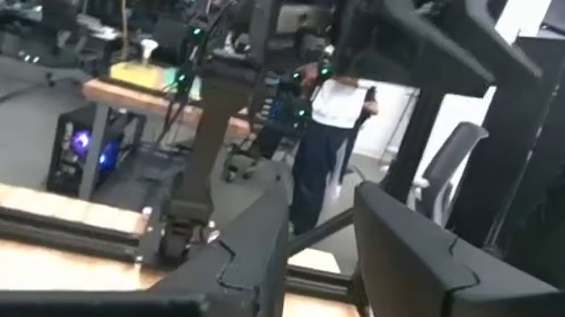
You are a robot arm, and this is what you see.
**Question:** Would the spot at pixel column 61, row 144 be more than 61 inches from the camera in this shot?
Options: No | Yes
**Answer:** Yes

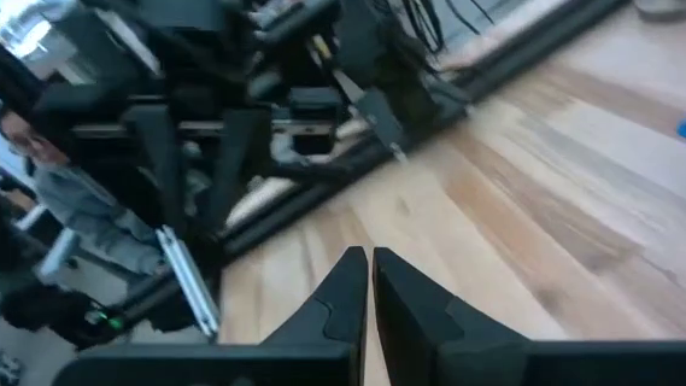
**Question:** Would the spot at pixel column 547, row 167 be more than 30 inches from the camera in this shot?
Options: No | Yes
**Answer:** No

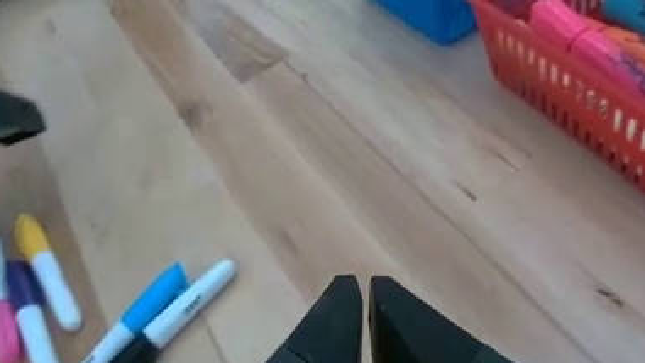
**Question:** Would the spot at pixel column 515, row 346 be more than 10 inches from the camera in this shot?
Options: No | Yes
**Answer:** No

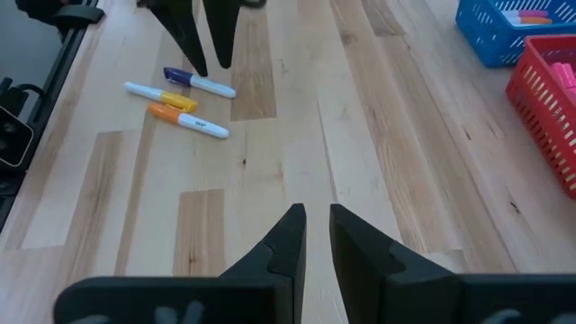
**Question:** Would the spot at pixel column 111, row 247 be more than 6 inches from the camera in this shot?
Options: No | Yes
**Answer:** Yes

